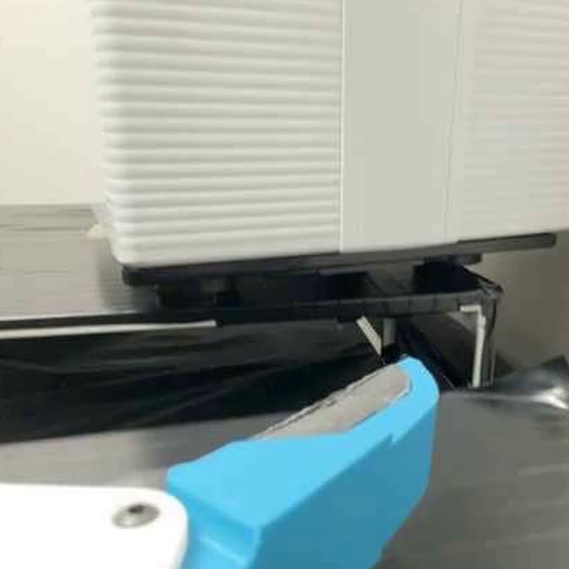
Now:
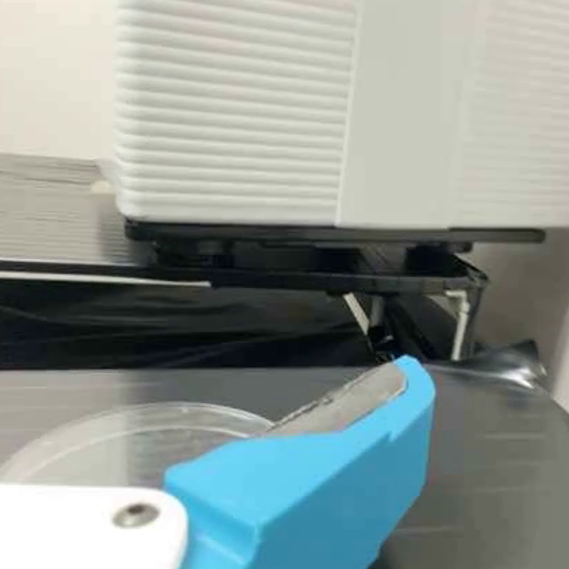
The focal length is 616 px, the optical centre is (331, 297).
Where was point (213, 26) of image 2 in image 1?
[193, 61]
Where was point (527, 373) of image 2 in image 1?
[560, 393]
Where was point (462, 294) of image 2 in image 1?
[477, 308]
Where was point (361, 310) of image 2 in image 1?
[374, 333]
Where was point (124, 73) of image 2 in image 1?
[106, 117]
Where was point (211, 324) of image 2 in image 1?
[222, 359]
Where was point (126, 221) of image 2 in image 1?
[123, 268]
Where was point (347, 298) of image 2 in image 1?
[359, 323]
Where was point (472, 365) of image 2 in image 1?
[500, 389]
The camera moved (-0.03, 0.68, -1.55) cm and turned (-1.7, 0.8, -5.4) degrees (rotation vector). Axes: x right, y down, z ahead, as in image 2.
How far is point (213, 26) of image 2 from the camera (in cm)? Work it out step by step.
Same point in image 1: (193, 61)
Lens distortion: small
With the camera's turn undone = (193, 61) rotated by (1.7, -0.8, 5.4) degrees = (206, 26)
Disparity in x = 206 - 213 = -7 px, too small to triangulate
Depth ~ 32.9 cm
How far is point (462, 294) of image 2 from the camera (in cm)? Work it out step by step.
Same point in image 1: (477, 308)
Lens distortion: small
With the camera's turn undone = (477, 308) rotated by (1.7, -0.8, 5.4) degrees = (467, 303)
Disparity in y = 303 - 294 = 9 px, too small to triangulate
Depth ~ 45.1 cm
